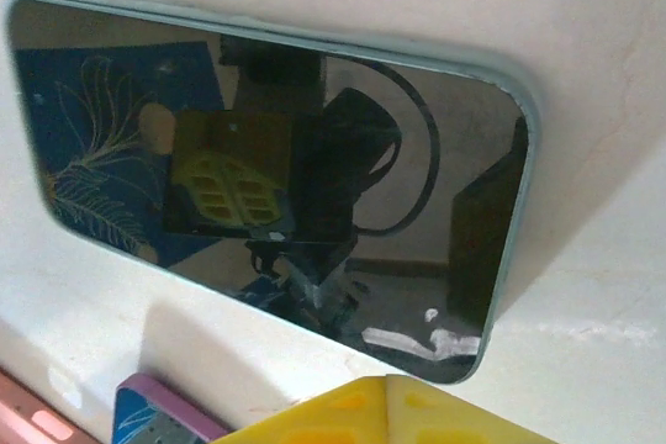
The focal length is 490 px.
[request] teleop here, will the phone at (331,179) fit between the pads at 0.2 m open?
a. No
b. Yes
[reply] b. Yes
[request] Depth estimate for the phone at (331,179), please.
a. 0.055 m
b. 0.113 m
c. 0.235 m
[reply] b. 0.113 m
